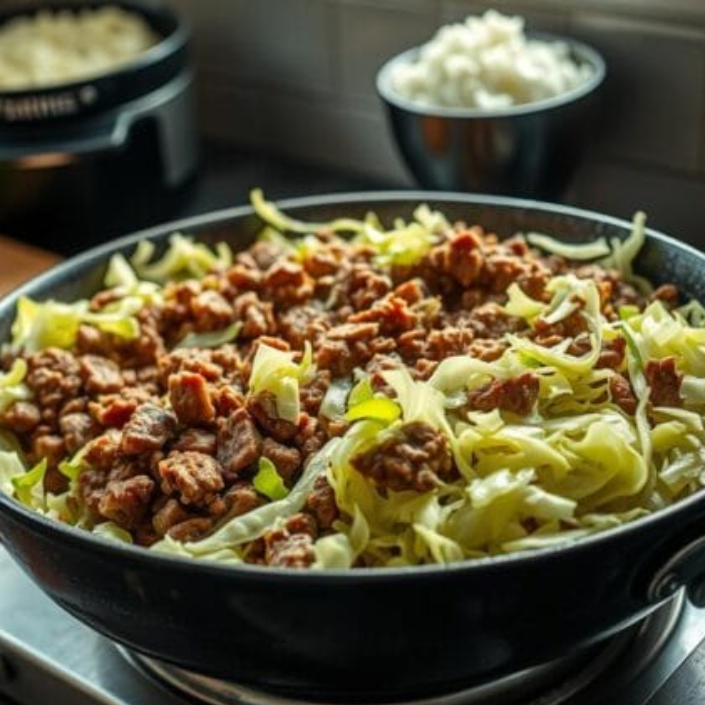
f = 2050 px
Q1. how wide would u say the bowl of cooked rice located at [493, 108] is
(A) 11.5 centimeters (B) 6.6 centimeters
A1. (A) 11.5 centimeters

Q2. Estimate the metal bowl located at [494, 136]'s real width, not how big it looks in the image.
(A) 6.0 centimeters (B) 10.9 centimeters
A2. (B) 10.9 centimeters

Q3. Using depth, how far is the metal bowl located at [494, 136] from the bowl of cooked rice located at [493, 108] (cm)?
A3. 2.1 centimeters

